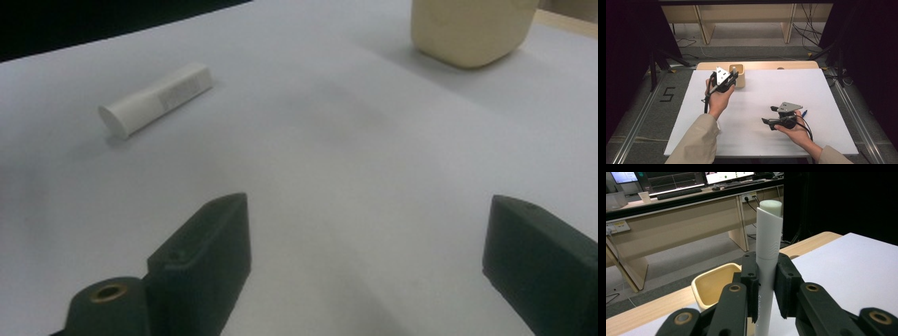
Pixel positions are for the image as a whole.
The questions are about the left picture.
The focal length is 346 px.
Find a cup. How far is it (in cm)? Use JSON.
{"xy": [472, 29], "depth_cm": 26.4}
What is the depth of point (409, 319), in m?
0.148
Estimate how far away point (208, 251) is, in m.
0.072
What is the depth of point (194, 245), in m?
0.071
